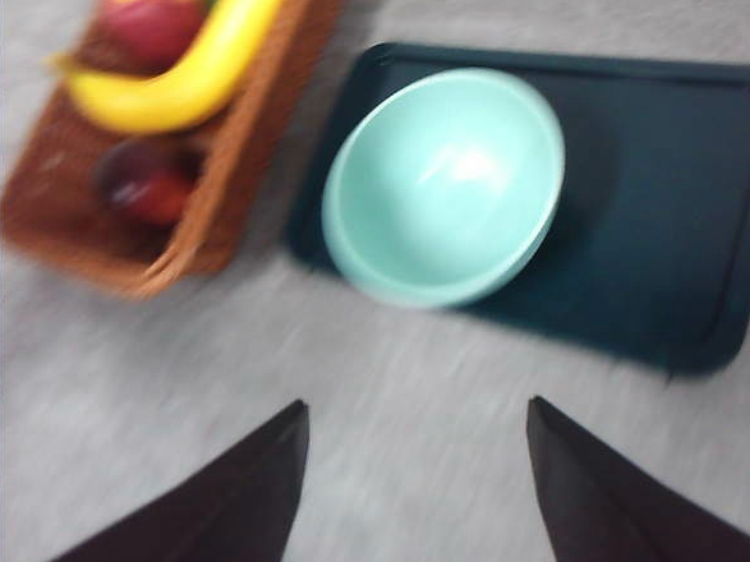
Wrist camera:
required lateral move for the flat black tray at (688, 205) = right
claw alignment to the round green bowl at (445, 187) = 0.7 in right and 0.0 in up
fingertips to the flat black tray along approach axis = 7.1 in
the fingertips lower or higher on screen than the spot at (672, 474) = higher
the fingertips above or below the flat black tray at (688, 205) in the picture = below
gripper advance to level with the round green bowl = 9.1 in
